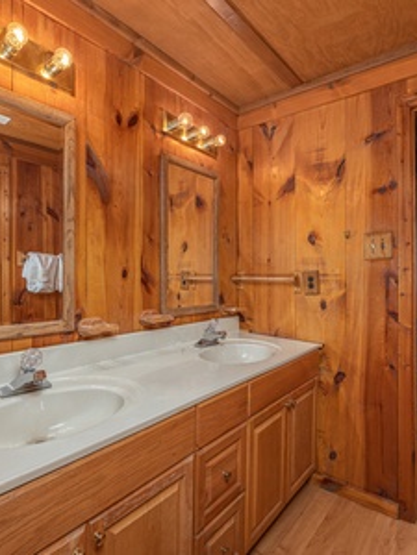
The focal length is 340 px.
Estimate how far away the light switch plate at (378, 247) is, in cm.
169.8
